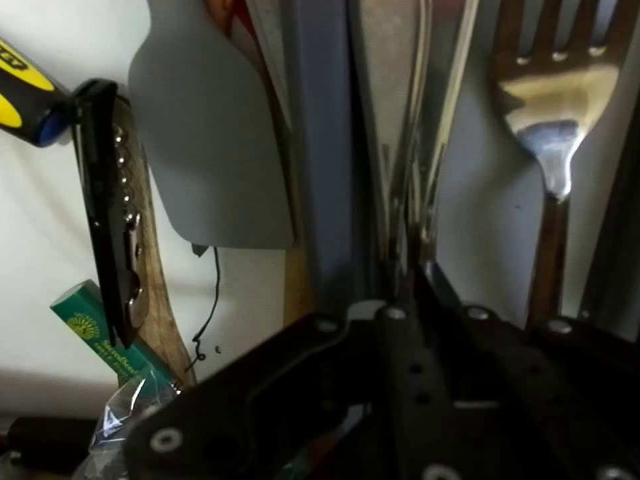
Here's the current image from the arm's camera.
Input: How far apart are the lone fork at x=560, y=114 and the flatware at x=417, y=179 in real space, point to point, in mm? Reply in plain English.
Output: Going straight from the lone fork at x=560, y=114 to the flatware at x=417, y=179 covers 50 mm.
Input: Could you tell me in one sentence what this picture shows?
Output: A black gripper reaches over a light-coloured surface holding metal utensils, a grey spatula, a corkscrew-style tool, a small green packet and other odds and ends.
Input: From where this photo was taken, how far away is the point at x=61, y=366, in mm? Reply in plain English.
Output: Seen from the camera, the point at x=61, y=366 lies at a depth of 294 mm.
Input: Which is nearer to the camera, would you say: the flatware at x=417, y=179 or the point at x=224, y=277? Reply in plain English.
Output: The flatware at x=417, y=179 and the point at x=224, y=277 differ in depth, and the closer of them is the flatware at x=417, y=179.
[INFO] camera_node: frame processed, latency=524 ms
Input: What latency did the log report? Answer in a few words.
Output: 524 ms
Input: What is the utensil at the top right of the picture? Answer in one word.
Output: Fork
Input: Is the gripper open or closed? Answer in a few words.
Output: It looks closed.
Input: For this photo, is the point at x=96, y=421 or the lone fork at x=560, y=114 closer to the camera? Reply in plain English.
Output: Between the point at x=96, y=421 and the lone fork at x=560, y=114, the lens is nearest to the lone fork at x=560, y=114.
